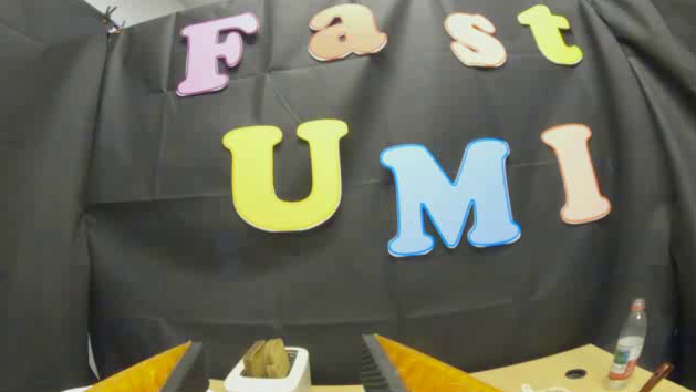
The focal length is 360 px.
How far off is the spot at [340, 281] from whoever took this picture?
Approximately 0.868 m.
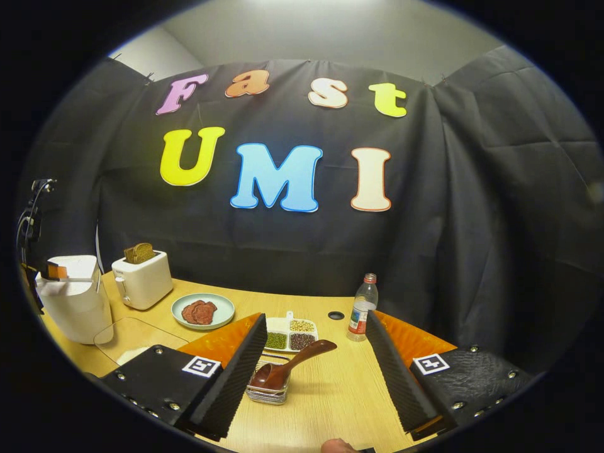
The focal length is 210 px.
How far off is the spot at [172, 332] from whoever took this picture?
Approximately 0.389 m.
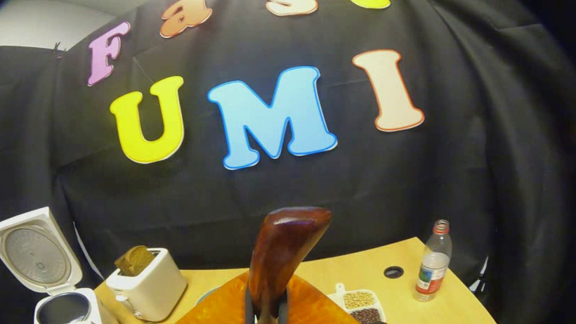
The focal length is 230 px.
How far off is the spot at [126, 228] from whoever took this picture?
Approximately 0.719 m.
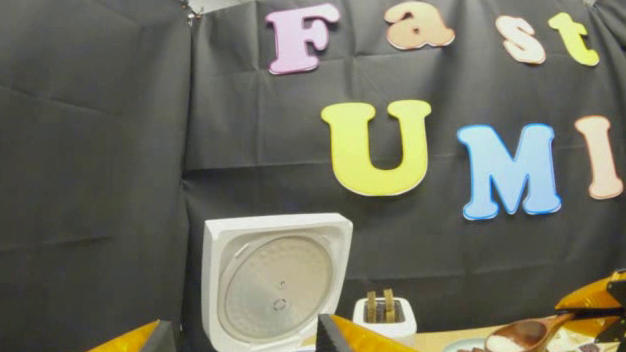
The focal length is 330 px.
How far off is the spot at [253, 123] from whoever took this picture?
Approximately 1.083 m.
